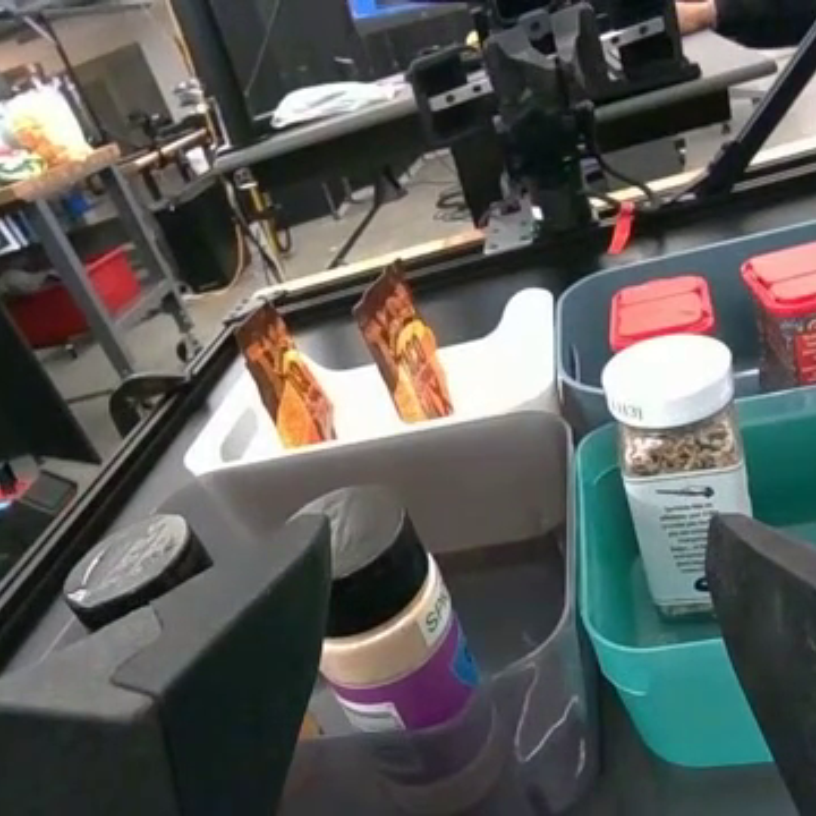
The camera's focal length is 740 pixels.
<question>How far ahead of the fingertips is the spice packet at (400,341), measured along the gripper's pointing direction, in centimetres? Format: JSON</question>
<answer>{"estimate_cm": 28.6}</answer>
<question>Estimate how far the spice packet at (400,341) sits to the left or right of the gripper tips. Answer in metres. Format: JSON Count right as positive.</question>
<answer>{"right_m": -0.041}</answer>
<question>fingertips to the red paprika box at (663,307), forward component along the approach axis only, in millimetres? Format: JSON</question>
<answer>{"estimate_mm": 257}</answer>
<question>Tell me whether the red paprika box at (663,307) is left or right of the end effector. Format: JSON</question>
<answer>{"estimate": "right"}</answer>
